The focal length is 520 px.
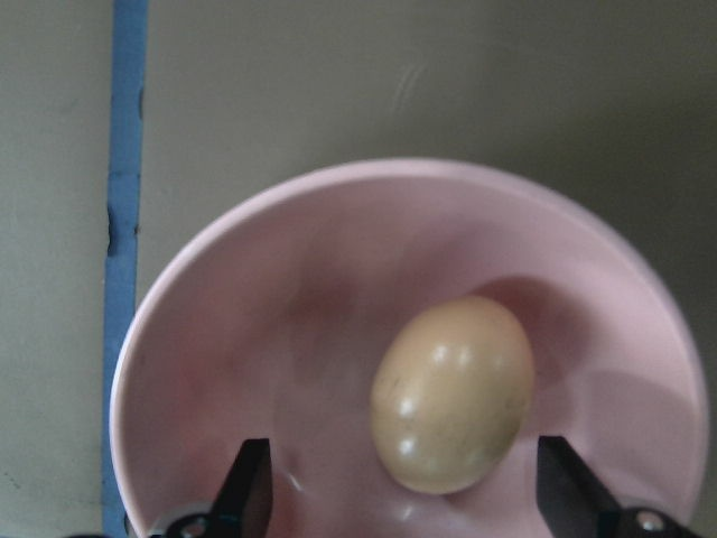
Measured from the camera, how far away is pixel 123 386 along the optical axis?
4.58 inches

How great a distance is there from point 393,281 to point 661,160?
86 mm

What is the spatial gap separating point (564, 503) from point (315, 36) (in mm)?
142

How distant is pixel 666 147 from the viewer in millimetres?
151

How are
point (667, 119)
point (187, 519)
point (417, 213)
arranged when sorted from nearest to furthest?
point (187, 519), point (417, 213), point (667, 119)

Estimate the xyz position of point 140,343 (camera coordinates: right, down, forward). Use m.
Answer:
(-0.049, 0.017, 0.115)

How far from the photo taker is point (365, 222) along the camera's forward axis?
13.2cm

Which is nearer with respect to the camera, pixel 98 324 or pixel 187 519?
pixel 187 519

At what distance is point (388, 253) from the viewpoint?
0.149 m

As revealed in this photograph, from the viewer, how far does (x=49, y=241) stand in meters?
0.167

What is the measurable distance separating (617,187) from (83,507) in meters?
0.215

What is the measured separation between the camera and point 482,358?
12.9 cm

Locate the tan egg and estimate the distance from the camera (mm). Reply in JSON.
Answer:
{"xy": [455, 393], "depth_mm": 128}

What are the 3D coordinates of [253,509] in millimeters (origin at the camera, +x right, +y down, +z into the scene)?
(-27, 58, 125)

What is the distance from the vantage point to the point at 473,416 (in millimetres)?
128

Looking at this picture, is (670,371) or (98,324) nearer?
(670,371)

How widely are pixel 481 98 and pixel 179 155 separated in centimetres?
9.2

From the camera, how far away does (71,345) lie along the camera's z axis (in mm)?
176
